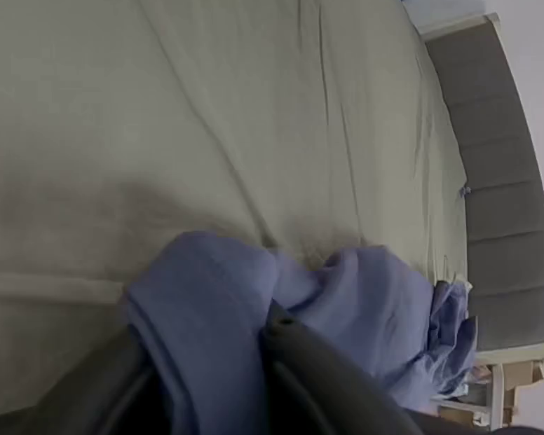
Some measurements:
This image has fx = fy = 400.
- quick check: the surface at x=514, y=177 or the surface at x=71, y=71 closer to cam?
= surface at x=71, y=71
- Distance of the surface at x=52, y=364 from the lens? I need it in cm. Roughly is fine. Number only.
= 11
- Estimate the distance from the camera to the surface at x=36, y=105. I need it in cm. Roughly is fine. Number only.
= 10
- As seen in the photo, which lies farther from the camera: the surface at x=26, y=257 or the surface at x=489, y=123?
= surface at x=489, y=123
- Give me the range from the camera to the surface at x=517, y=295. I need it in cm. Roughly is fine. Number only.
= 106
